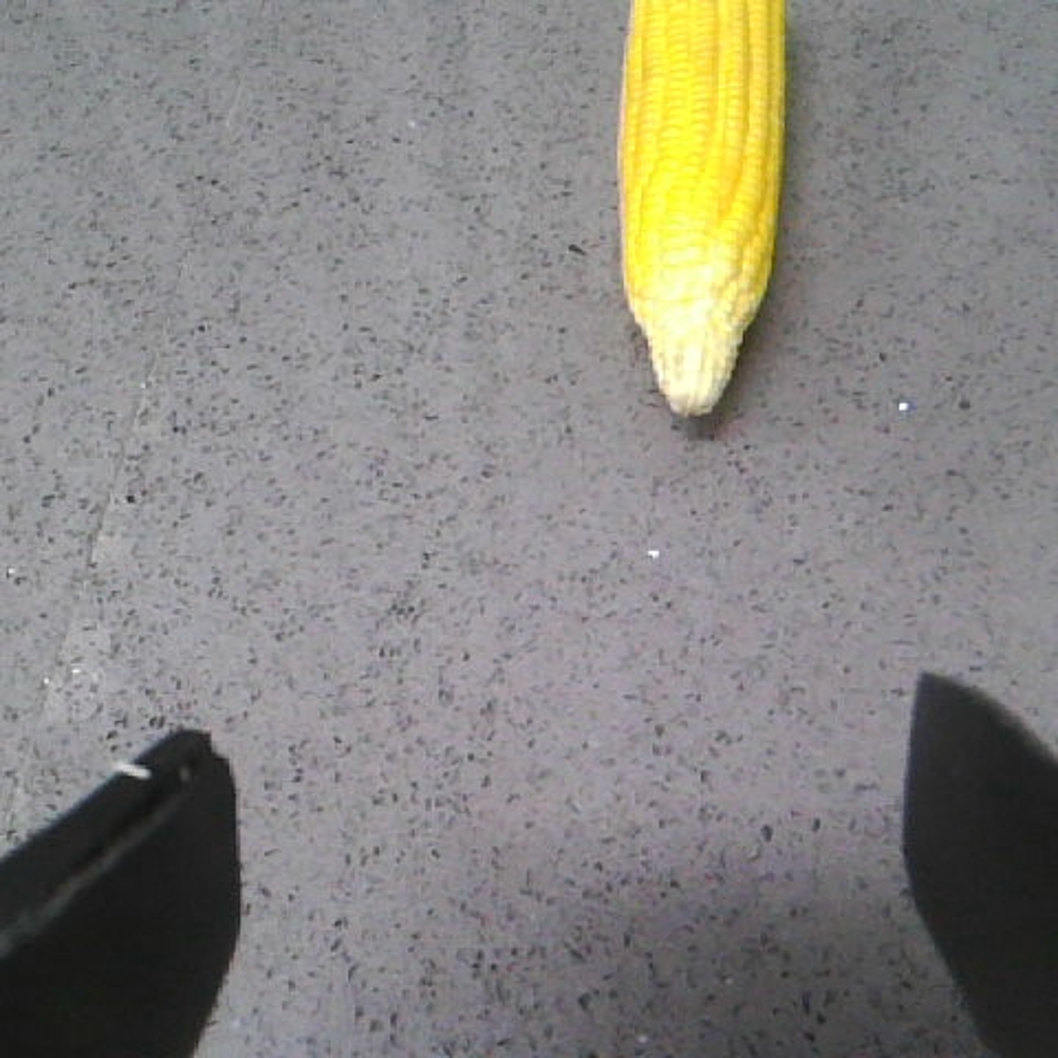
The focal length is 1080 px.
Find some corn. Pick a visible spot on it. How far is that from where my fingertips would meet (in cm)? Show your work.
Where the fingertips would meet: pixel (585, 801), depth ≈ 11.7 cm
Corn: pixel (704, 71), depth ≈ 32.5 cm
Ahead = object depth - fingertip depth = 32.5 - 11.7 = 20.8 cm
Right of the fingertips ≈ 4.1 cm
Down from the fingertips ≈ -16.1 cm
Distance = sqrt(ahead^2 + right^2 + down^2) = sqrt(20.8^2 + 4.1^2 + (-16.1)^2) = 26.6 cm
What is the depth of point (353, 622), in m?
0.278
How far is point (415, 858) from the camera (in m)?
0.247
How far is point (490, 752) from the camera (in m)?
0.260
